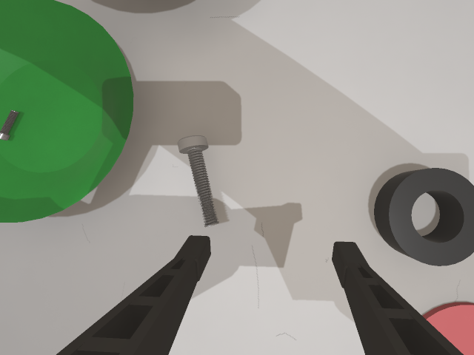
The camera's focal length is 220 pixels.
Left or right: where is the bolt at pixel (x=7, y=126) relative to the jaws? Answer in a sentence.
That's left.

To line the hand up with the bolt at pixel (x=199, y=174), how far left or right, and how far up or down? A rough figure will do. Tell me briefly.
Just 0.05 m left and 0.02 m up.

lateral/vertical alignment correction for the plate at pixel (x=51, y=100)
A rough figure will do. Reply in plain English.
0.16 m left and 0.07 m up in the gripper's own frame.

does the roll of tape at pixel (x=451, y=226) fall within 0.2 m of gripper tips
yes

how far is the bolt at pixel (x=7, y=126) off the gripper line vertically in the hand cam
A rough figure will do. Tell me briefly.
Around 0.05 m up, I think.

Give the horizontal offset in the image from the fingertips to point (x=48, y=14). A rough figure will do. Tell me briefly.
Around 0.15 m left.

